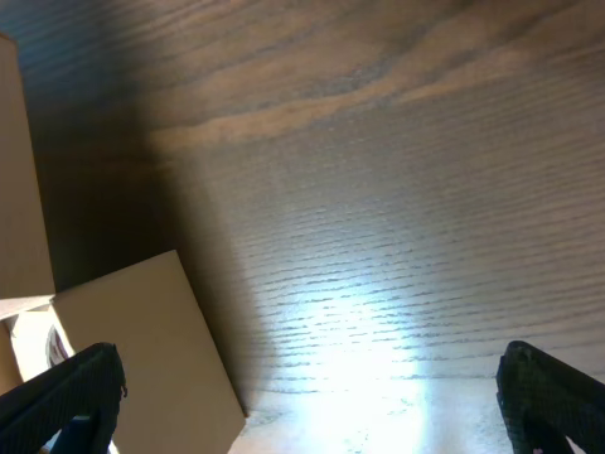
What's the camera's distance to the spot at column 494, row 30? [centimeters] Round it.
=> 20 cm
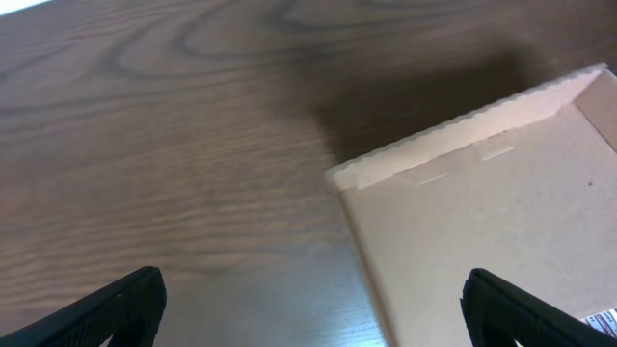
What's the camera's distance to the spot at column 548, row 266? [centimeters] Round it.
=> 20 cm
